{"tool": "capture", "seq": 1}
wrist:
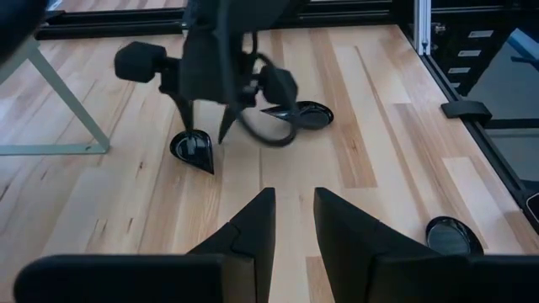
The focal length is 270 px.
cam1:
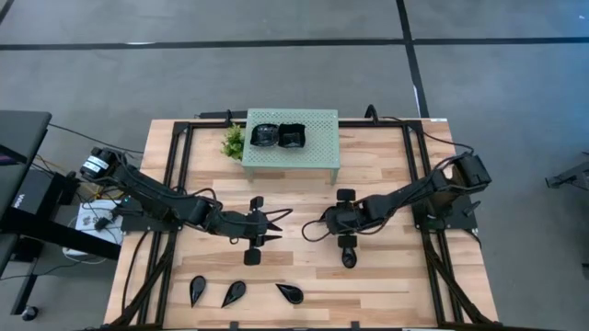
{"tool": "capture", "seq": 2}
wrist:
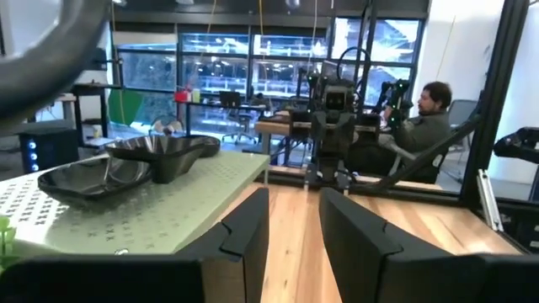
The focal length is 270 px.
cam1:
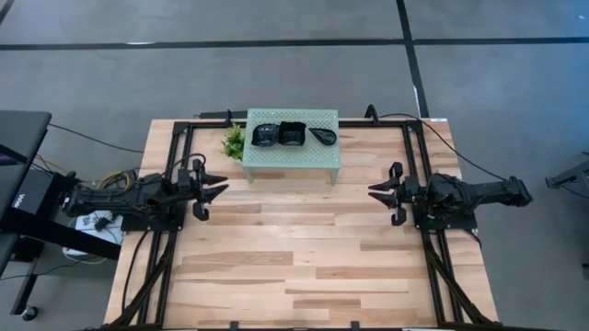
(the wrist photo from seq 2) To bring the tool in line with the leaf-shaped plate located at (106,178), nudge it left.
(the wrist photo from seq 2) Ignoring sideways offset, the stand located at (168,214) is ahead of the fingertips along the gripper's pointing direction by 10.9 centimeters.
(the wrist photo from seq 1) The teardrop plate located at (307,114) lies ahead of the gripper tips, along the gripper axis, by 26.7 centimeters.
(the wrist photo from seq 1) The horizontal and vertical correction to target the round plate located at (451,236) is 16.4 centimeters to the right and 10.8 centimeters down.
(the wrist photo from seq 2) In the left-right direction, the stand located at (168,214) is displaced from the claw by 10.0 centimeters to the left.
